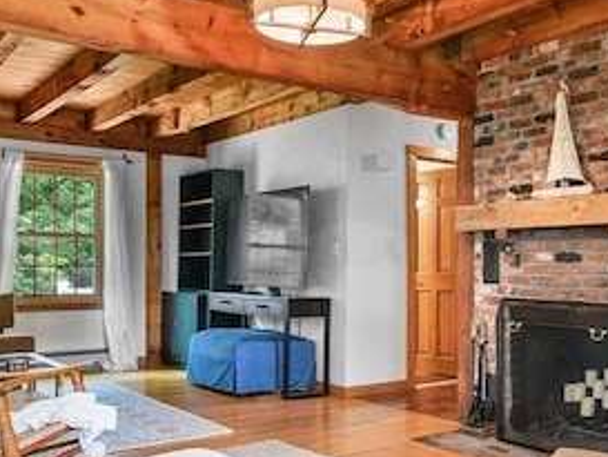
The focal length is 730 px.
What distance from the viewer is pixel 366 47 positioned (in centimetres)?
443

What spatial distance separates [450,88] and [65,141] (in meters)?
4.68

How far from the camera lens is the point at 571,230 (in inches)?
154

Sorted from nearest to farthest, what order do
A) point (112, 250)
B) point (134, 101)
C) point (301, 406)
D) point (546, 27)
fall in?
point (546, 27)
point (301, 406)
point (134, 101)
point (112, 250)

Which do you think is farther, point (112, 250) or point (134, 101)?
point (112, 250)

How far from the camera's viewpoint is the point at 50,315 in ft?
25.9

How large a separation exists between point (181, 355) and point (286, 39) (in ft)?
17.5

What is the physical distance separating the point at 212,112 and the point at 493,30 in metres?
3.16

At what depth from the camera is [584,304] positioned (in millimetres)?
3828

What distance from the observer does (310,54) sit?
420cm

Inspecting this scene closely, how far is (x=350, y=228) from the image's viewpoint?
19.7 ft

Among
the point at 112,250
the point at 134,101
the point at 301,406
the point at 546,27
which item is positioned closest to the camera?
the point at 546,27

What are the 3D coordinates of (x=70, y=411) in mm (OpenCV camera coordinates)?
(-860, 694, 2914)

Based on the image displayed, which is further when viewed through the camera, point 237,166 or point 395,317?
point 237,166

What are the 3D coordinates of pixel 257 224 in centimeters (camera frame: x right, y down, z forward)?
(-35, -3, 623)

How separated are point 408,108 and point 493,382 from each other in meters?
1.80

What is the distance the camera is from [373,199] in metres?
6.16

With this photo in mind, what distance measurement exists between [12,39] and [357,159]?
8.51ft

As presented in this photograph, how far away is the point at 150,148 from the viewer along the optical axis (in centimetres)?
824

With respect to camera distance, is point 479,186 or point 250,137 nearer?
point 479,186

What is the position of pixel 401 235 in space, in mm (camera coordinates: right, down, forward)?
(859, 59, 6238)

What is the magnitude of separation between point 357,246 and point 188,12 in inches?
104

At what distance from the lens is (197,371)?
649 centimetres
